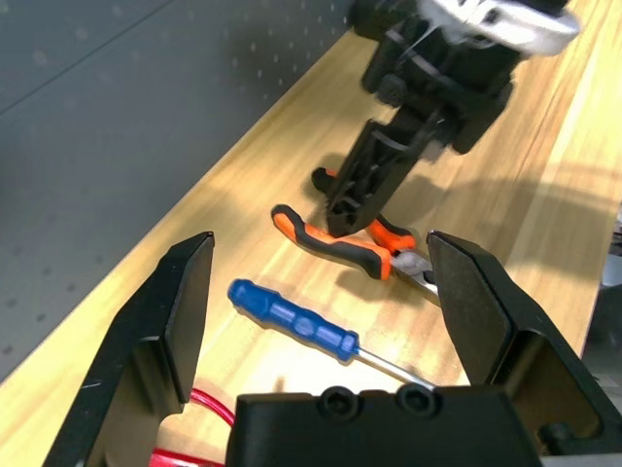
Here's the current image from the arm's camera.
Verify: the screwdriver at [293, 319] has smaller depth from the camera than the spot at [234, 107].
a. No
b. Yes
b
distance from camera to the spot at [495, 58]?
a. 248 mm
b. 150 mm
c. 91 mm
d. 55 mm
b
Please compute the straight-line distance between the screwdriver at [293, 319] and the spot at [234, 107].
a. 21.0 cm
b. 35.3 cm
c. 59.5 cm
a
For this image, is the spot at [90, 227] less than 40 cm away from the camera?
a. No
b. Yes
b
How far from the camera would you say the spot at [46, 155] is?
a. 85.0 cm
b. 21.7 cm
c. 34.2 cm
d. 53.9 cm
b
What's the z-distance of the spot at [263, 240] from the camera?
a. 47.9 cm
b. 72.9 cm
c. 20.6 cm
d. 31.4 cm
d
